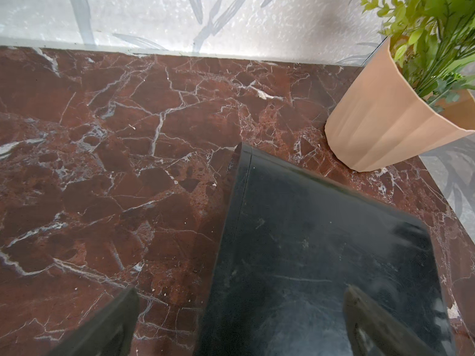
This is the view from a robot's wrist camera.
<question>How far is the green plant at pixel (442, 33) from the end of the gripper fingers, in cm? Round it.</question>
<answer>43</answer>
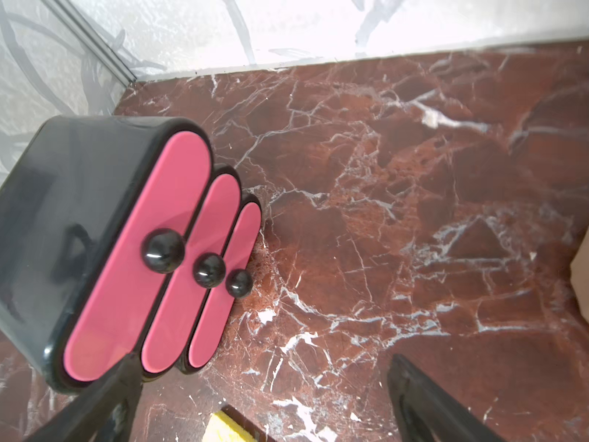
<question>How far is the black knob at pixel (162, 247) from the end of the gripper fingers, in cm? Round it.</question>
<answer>11</answer>
